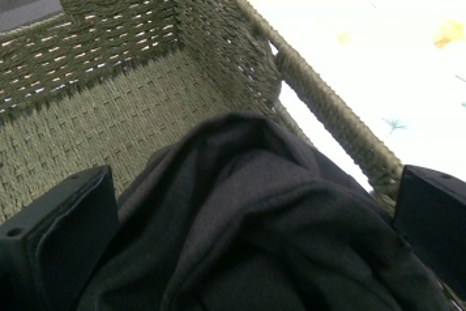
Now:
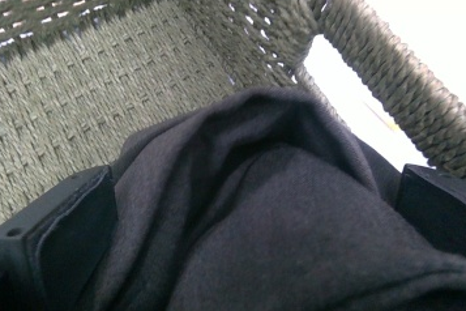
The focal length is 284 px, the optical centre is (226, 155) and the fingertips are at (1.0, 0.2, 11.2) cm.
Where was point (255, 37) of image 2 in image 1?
[245, 80]
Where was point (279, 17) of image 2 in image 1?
[258, 68]
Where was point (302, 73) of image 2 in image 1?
[277, 105]
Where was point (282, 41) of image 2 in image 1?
[262, 83]
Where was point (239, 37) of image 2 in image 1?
[234, 80]
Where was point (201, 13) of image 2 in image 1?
[206, 62]
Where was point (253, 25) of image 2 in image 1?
[243, 72]
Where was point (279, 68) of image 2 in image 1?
[263, 102]
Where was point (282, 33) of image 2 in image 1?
[261, 78]
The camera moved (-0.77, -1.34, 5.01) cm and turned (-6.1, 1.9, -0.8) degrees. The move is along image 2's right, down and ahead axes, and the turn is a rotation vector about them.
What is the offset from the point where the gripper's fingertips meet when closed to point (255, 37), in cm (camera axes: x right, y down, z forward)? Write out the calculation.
In image 1: (245, 80)
Lens distortion: small
Without the rotation = (245, 80) rotated by (6.1, -1.9, 0.8) degrees = (237, 47)
Disparity in x = 237 − 255 = -18 px
Pixels from centre = 237 − 226 = 11 px
Depth = (focal length × move right − pixels from centre × move ahead) ÷ disparity = (284 × (-0.77) − 11 × 5.01) ÷ (-18) = (-218.68 − 55.11) ÷ (-18) = -273.79 ÷ (-18) = 15.2 cm
Right of the camera = (x − centre x) × depth ÷ focal length = (255 − 226) × 15.2 ÷ 284 = 1.6 cm
Down from the camera = (y − centre y) × depth ÷ focal length = (37 − 155) × 15.2 ÷ 284 = -6.3 cm
From the fingertips = (right, down, depth) − fingertips = (1.6, -6.3, 15.2) − (1.0, 0.2, 11.2) = (0.6, -6.5, 4.0) cm
Between the fingers? no
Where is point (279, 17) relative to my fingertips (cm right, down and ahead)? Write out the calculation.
In image 1: (258, 68)
Lens distortion: small
Without the rotation = (258, 68) rotated by (6.1, -1.9, 0.8) degrees = (251, 34)
Disparity in x = 251 − 279 = -28 px
Pixels from centre = 251 − 226 = 25 px
Depth = (focal length × move right − pixels from centre × move ahead) ÷ disparity = (284 × (-0.77) − 25 × 5.01) ÷ (-28) = (-218.68 − 125.25) ÷ (-28) = -343.93 ÷ (-28) = 12.3 cm
Right of the camera = (x − centre x) × depth ÷ focal length = (279 − 226) × 12.3 ÷ 284 = 2.3 cm
Down from the camera = (y − centre y) × depth ÷ focal length = (17 − 155) × 12.3 ÷ 284 = -6.0 cm
From the fingertips = (right, down, depth) − fingertips = (2.3, -6.0, 12.3) − (1.0, 0.2, 11.2) = (1.3, -6.2, 1.1) cm
Between the fingers? no
